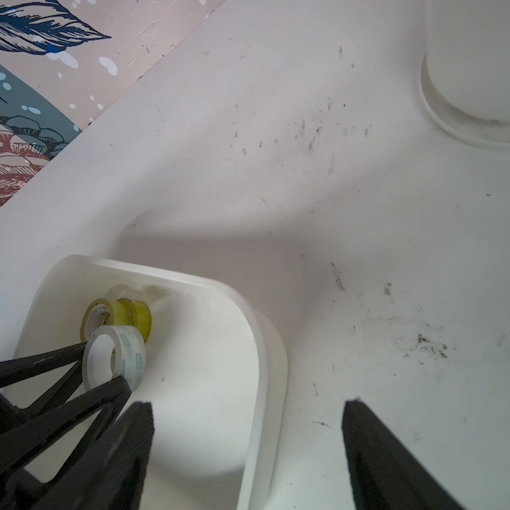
- Which way should I jog the tool to line it up with the tape roll at pixel 106,364, left or right?
- Left.
- Check whether the shallow white plastic bin at pixel 216,370 lies right of the TCP.
- No.
- Please tell me the depth of the tape roll at pixel 106,364 as seen from the camera. No need to be exact.
- 199 mm.
- What's the along-axis gap between the gripper tips and the shallow white plastic bin at pixel 216,370? No need to be exact.
- 104 mm.
